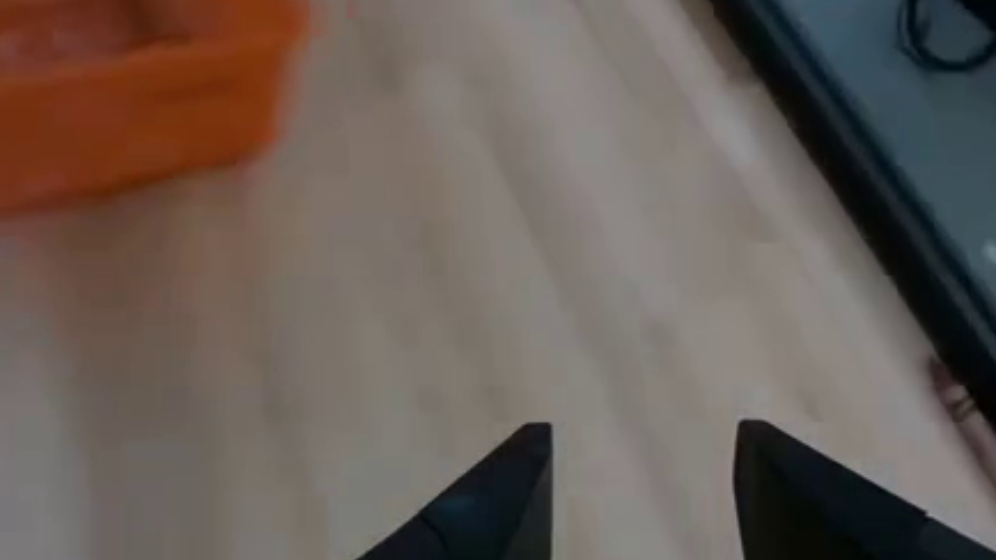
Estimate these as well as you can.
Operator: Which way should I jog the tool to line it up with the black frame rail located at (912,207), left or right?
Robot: right
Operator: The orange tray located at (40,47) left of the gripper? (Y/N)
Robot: Y
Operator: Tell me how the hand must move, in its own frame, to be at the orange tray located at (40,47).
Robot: left 7.1 inches, then up 2.2 inches, then forward 6.0 inches
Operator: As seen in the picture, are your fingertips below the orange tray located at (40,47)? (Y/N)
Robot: Y
